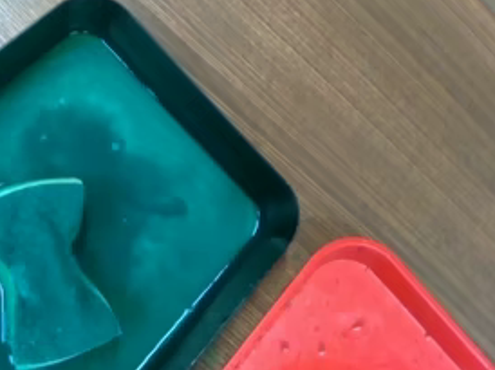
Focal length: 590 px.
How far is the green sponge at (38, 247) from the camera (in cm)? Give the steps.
Real size ~ 8.9 cm
Endpoints: (22, 185), (68, 358)
Size in pixels = sqrt((68 - 22)**2 + (358 - 185)**2) = 179 px
Depth = focal length * real size / size in pixels = 590 * 8.9 / 179 = 29.3 cm
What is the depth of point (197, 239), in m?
0.357
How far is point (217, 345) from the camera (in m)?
0.350
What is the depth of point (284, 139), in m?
0.403
